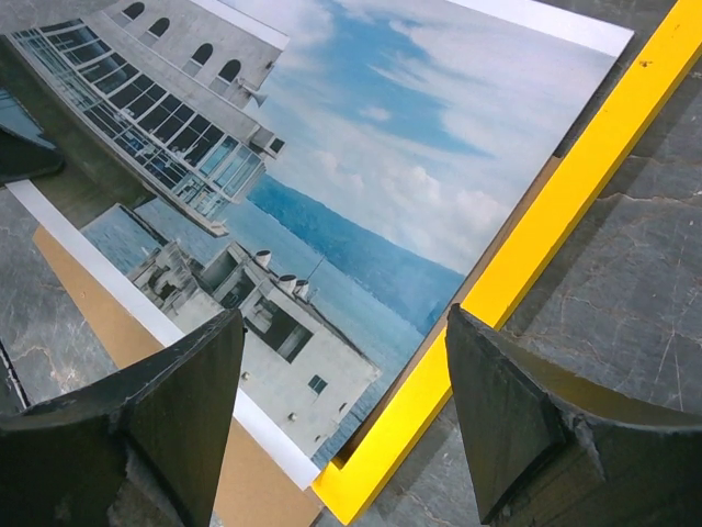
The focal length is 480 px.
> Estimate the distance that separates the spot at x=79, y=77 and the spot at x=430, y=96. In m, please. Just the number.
0.293
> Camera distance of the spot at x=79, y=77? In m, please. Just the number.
0.387
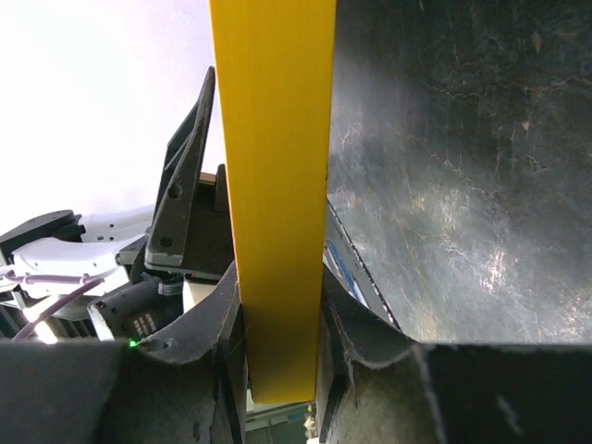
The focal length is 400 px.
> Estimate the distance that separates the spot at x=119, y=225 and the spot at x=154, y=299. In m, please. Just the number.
0.314
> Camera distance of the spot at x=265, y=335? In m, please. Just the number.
0.109
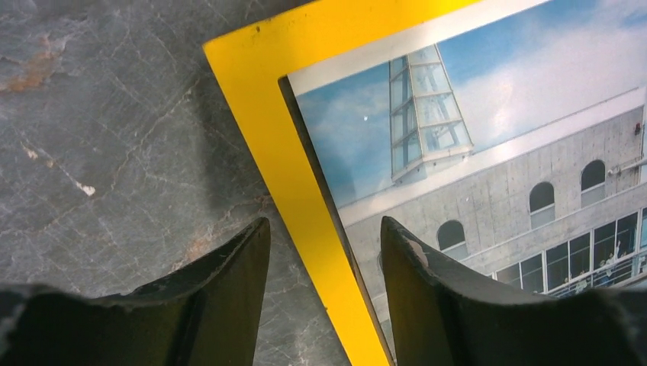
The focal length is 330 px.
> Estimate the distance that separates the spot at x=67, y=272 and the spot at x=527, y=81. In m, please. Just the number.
0.250
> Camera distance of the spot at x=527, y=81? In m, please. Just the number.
0.167
